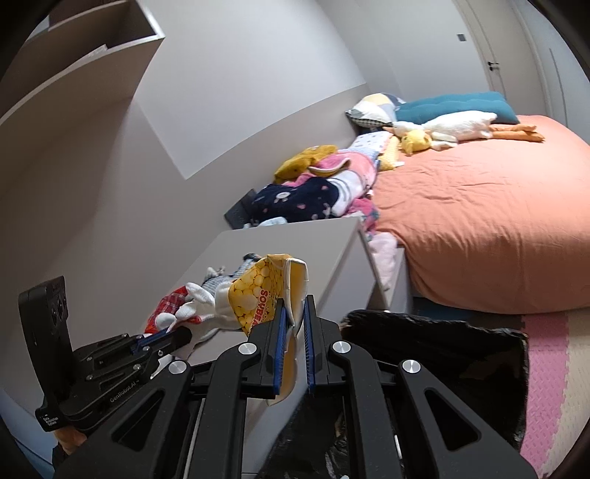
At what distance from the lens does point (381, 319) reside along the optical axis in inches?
12.67

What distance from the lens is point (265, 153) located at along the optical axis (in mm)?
901

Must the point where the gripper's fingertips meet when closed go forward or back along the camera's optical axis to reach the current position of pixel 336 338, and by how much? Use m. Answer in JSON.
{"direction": "back", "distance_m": 0.043}

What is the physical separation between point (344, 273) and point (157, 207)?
55.1cm

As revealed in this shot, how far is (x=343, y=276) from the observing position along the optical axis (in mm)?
380

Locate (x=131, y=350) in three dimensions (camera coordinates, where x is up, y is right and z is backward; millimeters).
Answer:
(-95, -150, -151)

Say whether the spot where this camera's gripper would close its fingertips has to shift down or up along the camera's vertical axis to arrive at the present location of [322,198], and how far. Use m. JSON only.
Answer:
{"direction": "up", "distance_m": 0.178}

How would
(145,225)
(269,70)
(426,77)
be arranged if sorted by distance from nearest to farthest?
1. (145,225)
2. (269,70)
3. (426,77)

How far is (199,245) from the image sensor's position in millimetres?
687

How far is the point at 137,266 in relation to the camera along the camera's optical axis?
52.9 cm

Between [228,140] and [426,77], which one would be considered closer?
[228,140]

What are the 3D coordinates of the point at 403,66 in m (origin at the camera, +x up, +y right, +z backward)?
(2.061, 1.235, -1.736)

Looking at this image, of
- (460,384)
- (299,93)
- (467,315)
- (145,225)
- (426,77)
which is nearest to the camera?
(460,384)

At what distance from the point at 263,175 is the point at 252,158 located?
86mm

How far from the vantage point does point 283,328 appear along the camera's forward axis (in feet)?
0.31

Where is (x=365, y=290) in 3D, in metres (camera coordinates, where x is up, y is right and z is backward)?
(-0.095, 0.152, -0.468)

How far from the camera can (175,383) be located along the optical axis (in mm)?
55

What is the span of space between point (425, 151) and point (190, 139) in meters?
1.25

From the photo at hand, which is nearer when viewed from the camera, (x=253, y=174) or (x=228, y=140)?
(x=228, y=140)

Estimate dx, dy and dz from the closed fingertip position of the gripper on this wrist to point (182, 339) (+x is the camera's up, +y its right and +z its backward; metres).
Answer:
(-0.045, -0.100, -0.039)

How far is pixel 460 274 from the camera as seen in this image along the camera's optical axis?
0.65 metres

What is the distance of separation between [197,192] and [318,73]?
1.31m

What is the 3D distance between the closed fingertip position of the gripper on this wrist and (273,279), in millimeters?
35

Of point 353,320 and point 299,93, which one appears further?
point 299,93

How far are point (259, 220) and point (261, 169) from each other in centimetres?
26.4

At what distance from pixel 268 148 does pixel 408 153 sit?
33.94 inches

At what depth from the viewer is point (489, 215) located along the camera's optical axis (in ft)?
1.91
